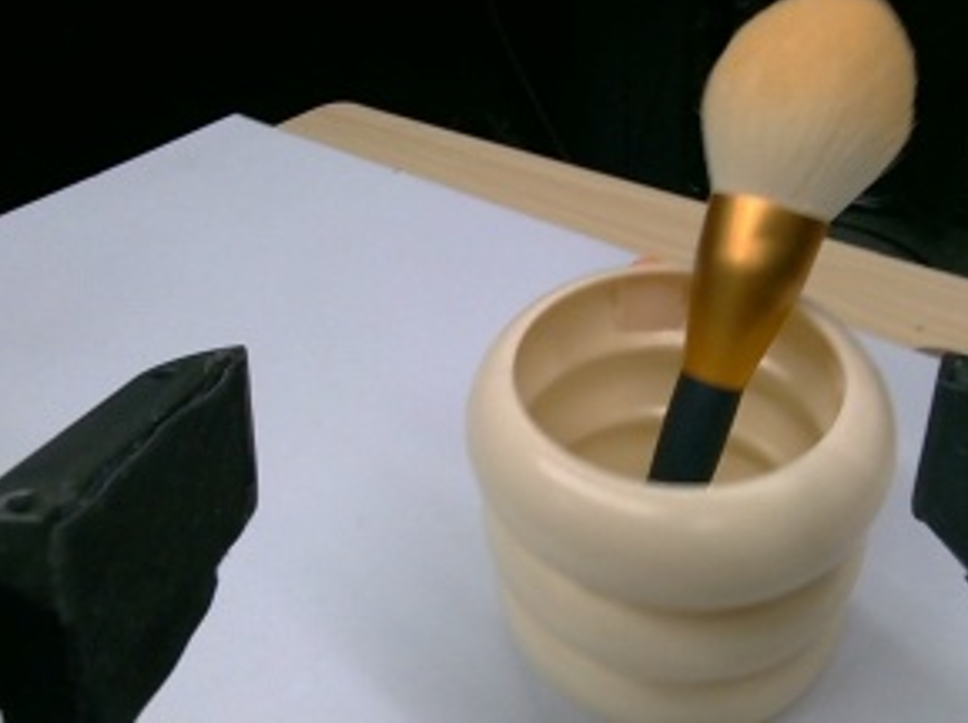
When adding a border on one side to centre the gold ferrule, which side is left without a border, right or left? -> Left.
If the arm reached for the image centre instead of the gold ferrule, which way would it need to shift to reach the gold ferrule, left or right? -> Right.
